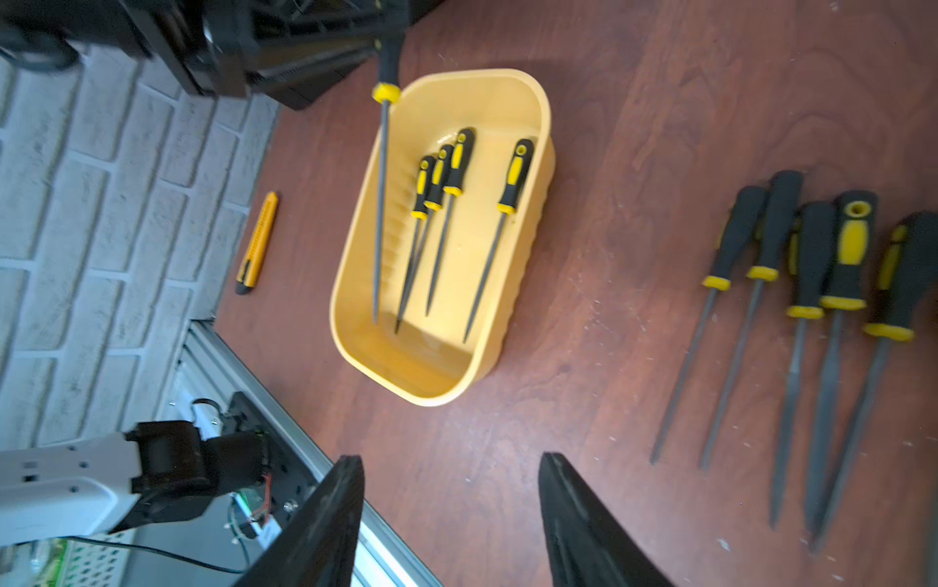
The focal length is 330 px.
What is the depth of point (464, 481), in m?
0.287
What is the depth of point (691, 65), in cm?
23.7
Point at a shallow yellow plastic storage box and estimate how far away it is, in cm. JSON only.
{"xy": [421, 361], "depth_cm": 31.0}
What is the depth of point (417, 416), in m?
0.320
